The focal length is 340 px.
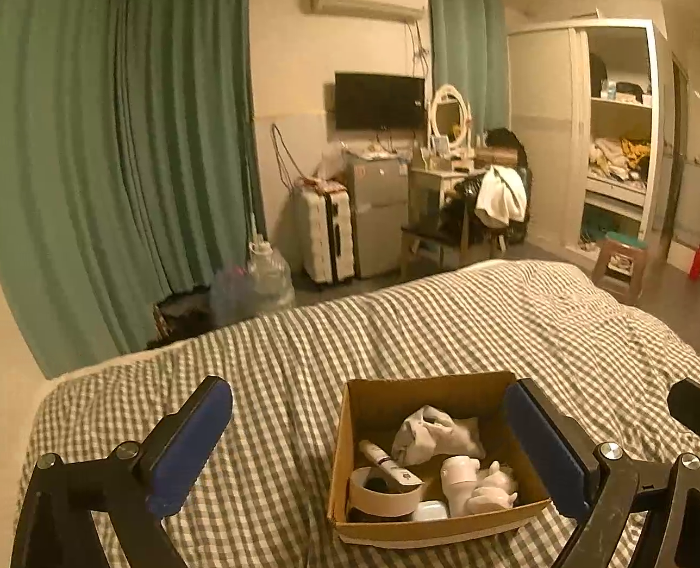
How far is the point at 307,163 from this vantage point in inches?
88.34

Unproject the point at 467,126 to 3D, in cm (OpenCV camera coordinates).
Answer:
(97.7, -133.8, 248.8)

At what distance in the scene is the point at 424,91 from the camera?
2.285m

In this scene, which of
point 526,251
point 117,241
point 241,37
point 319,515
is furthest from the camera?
point 526,251

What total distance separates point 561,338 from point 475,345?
0.695ft

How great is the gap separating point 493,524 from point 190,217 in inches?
91.48

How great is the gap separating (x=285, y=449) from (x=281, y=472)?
0.127ft

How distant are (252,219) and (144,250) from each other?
2.658 feet

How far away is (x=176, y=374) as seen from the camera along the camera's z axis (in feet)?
1.773

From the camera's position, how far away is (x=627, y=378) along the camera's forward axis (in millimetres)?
465

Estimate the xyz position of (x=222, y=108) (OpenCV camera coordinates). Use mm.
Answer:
(-872, -1177, 1916)

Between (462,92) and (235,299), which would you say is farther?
(462,92)

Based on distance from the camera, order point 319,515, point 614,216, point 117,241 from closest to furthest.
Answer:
point 319,515
point 117,241
point 614,216

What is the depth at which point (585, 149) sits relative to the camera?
6.773 ft

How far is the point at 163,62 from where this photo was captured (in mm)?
1606

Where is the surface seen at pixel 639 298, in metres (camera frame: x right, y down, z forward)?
(1.890, 0.093, 1.578)

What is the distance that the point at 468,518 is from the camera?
23.1 cm

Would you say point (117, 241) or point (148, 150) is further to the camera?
point (148, 150)

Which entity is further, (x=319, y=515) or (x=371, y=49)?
(x=371, y=49)

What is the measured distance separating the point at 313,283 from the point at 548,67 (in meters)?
2.654

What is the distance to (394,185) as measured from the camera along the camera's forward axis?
217.4 cm

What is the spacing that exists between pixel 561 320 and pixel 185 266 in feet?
7.493

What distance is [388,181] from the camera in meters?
2.139
